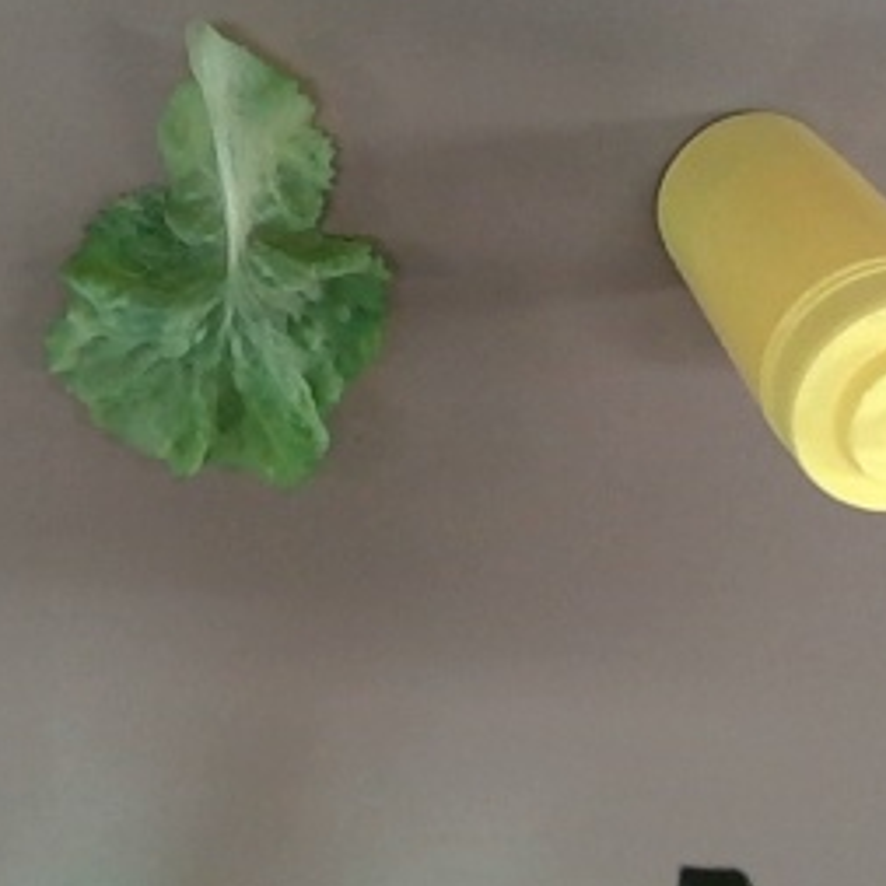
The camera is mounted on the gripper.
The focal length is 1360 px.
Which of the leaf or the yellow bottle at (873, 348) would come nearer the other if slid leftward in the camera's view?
the yellow bottle

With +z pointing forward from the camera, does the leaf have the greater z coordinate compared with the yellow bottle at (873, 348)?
yes

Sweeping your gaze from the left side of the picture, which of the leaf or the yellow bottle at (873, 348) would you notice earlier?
the leaf

